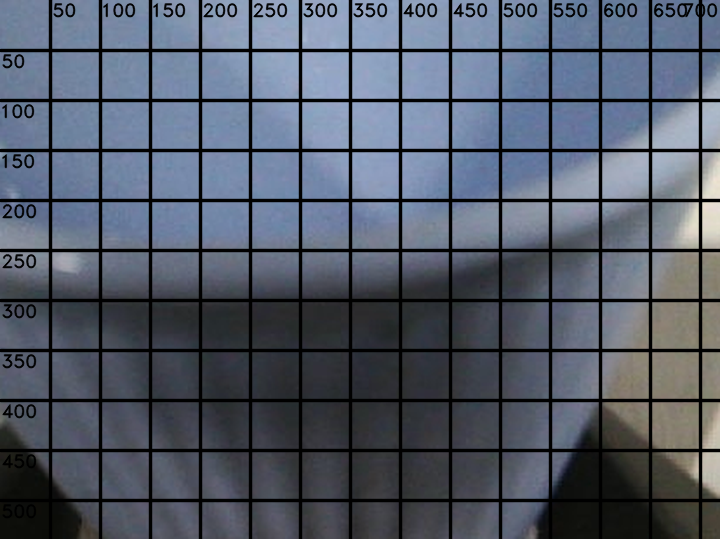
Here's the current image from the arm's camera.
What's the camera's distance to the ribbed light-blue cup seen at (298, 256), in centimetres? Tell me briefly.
Maybe 5.1 cm.

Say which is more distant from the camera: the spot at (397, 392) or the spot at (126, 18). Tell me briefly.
Farther: the spot at (126, 18)

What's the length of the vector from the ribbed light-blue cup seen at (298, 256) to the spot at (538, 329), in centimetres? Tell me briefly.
Straight line: 2.1 cm.

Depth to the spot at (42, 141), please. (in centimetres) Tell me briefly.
About 9.9 cm from the camera.

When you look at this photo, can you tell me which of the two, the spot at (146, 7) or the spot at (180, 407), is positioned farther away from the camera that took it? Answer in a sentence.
It's the spot at (146, 7).

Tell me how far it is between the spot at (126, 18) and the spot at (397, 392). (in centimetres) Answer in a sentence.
I get 6.8 cm.

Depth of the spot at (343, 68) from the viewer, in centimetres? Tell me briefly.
Maybe 12.1 cm.

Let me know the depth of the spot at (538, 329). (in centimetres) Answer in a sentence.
It's about 6.2 cm away.

